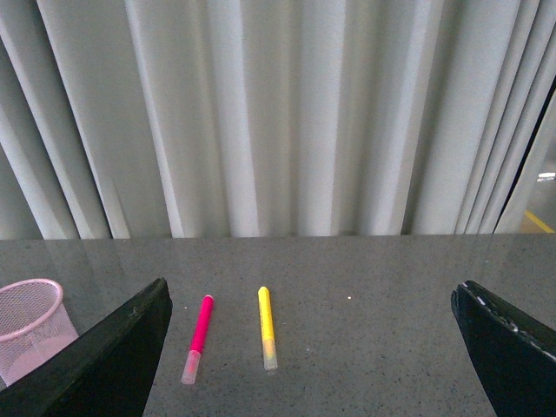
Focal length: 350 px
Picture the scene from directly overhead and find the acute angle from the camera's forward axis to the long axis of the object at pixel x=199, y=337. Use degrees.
2°
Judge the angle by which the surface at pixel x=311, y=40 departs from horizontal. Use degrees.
87°
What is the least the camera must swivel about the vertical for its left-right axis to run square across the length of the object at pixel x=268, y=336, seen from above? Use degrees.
5°
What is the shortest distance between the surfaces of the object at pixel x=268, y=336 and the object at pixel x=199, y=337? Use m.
0.065 meters
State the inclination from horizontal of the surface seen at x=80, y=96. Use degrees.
81°
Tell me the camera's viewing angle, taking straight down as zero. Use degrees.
63°
